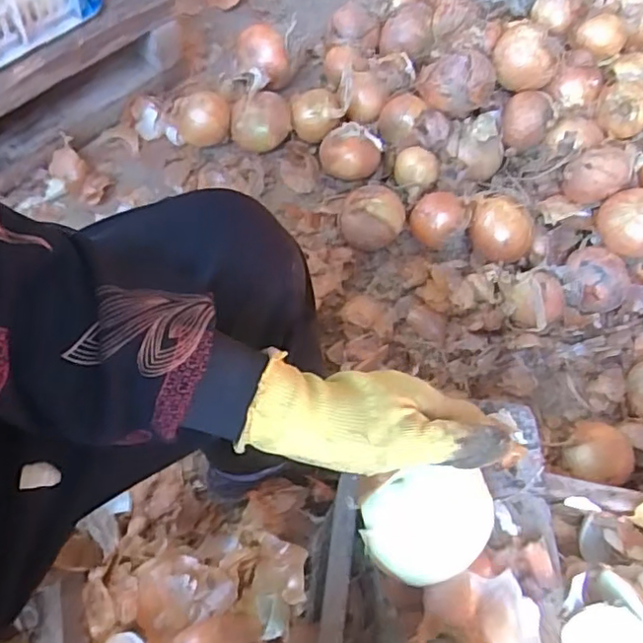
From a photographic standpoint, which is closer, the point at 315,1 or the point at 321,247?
the point at 321,247

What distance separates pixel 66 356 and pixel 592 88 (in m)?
0.831

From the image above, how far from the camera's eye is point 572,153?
0.812 m

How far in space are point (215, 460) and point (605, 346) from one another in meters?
0.522

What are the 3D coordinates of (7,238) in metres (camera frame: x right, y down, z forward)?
(-0.131, -0.035, 0.253)

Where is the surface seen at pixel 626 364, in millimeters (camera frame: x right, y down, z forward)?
(394, 55, 779)

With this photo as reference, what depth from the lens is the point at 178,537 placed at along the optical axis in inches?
25.05

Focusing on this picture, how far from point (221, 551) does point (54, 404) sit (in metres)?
0.410

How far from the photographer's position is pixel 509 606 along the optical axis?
37.0cm

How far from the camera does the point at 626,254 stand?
773mm

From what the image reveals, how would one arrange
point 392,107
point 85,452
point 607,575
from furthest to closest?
point 392,107
point 607,575
point 85,452

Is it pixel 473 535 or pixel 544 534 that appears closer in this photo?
pixel 473 535

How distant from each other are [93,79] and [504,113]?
594 millimetres

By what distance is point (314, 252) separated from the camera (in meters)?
0.815

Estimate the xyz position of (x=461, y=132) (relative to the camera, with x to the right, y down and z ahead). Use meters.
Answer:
(0.198, -0.268, 0.856)

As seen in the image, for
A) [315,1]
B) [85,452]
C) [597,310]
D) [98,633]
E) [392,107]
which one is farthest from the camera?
[315,1]

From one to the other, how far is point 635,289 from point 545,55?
0.340 meters

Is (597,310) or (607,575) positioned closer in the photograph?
(607,575)

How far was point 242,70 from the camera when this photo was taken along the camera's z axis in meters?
0.906

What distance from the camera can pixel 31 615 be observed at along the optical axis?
586mm

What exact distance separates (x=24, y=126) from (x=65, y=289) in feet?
2.144

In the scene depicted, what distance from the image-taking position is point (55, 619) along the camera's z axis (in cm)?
58.4

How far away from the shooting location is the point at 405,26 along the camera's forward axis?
37.06 inches
